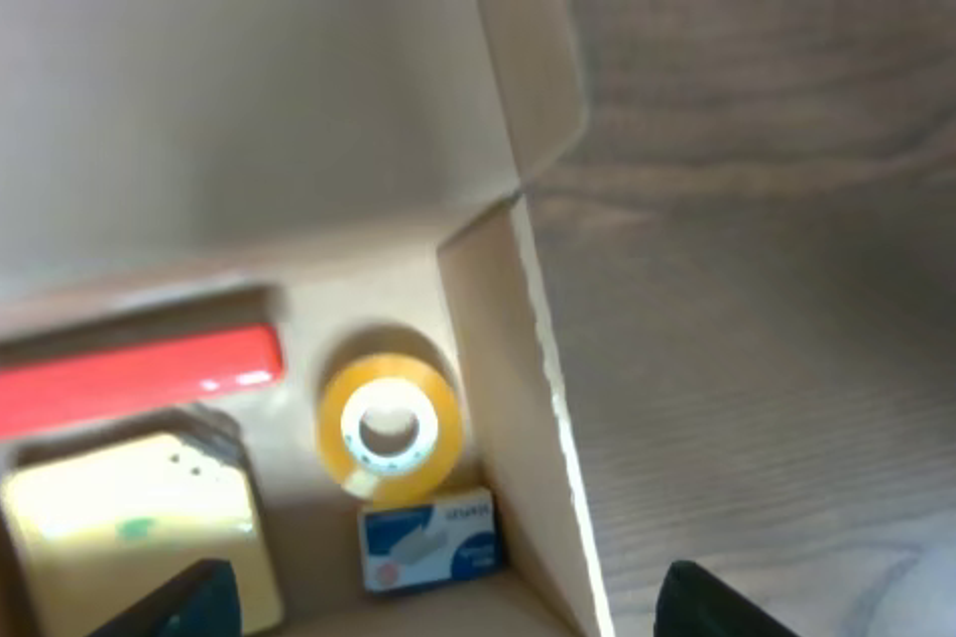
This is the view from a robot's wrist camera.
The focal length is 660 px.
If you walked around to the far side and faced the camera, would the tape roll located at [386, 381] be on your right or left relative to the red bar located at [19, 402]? Left.
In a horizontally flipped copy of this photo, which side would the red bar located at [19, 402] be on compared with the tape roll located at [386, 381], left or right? Right.
